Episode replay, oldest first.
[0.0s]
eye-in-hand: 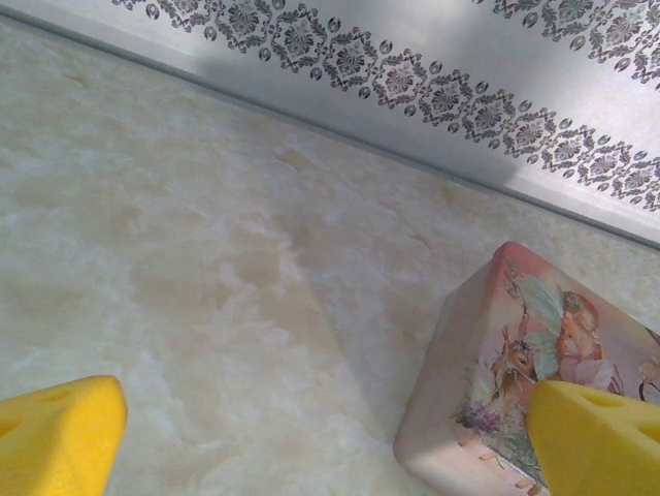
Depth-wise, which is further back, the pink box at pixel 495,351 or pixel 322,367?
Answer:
Pixel 322,367
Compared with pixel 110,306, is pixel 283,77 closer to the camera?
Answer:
No
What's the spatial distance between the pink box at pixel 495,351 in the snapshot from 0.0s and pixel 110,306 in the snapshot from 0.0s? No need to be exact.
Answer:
25 cm
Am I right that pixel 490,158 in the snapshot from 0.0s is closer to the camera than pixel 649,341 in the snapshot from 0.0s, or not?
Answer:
No
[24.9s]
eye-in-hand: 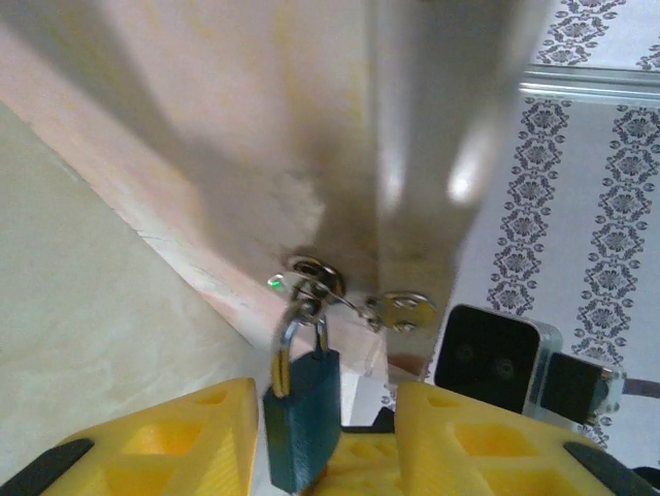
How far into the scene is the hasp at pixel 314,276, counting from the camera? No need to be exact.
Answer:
9 cm
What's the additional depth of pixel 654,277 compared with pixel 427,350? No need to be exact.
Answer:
49 cm
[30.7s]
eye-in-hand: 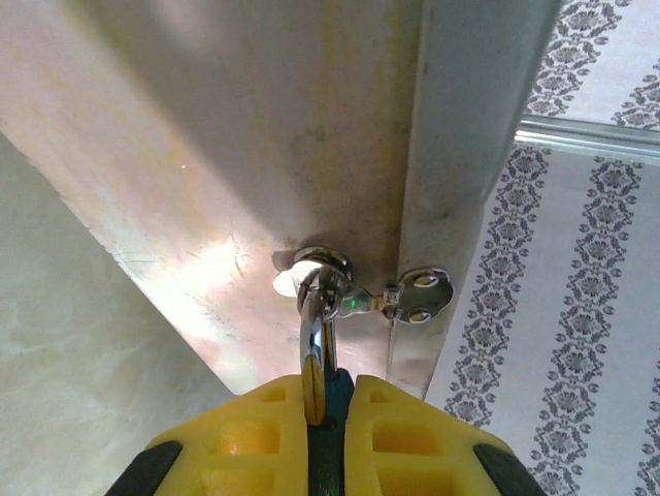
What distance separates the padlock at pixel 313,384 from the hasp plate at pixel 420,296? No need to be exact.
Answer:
3 cm
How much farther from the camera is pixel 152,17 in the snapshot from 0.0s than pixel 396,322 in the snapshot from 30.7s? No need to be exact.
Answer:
32 cm
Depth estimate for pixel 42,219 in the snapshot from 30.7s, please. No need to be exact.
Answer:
12 cm
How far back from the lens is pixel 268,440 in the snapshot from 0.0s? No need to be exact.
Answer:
26 cm
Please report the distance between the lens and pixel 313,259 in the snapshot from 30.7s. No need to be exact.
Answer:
8 cm
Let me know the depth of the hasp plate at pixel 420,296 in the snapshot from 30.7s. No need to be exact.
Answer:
8 cm
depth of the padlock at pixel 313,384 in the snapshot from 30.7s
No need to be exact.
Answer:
8 cm
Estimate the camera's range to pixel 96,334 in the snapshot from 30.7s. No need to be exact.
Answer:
15 cm
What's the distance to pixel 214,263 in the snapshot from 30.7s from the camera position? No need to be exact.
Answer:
9 cm
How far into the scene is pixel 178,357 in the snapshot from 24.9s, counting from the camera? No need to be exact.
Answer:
14 cm
